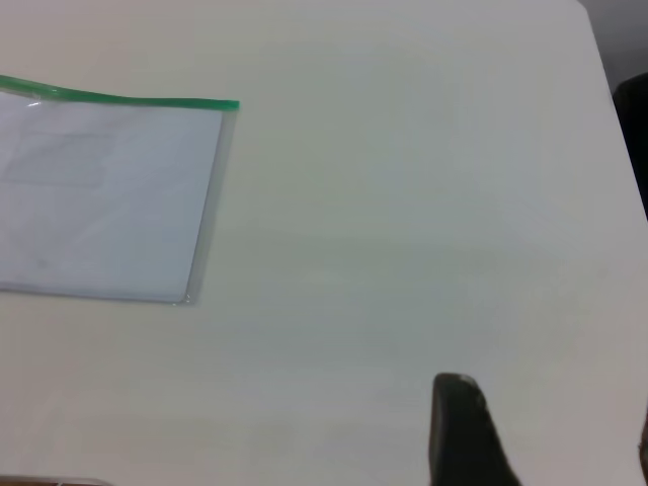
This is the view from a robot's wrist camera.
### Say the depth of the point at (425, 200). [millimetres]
529mm

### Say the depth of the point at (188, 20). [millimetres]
655mm

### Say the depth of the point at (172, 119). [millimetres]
580mm

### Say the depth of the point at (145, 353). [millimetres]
459mm

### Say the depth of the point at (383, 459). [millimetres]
416mm

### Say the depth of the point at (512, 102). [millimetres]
588mm

